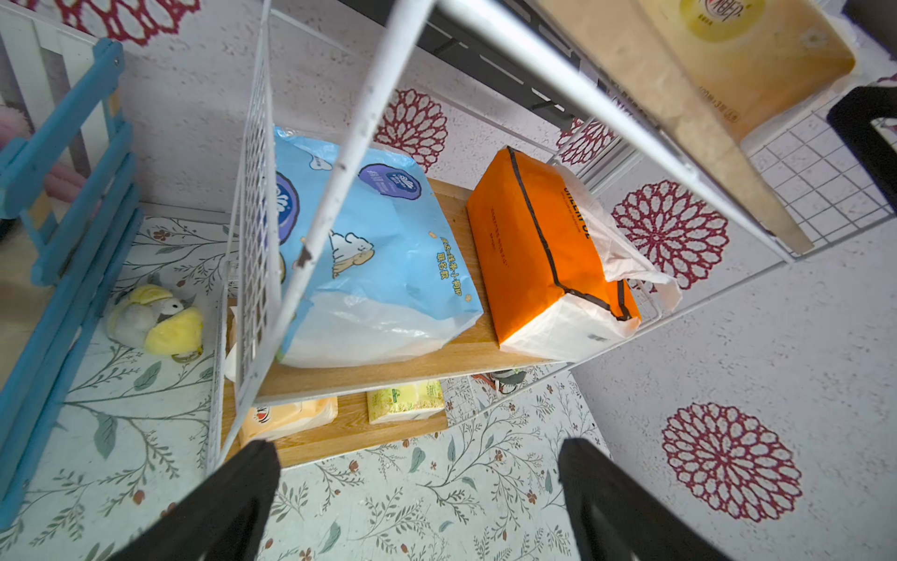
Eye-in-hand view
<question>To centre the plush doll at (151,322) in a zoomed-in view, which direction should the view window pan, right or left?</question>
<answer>left</answer>
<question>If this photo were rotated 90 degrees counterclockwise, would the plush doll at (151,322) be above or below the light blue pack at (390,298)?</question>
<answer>below</answer>
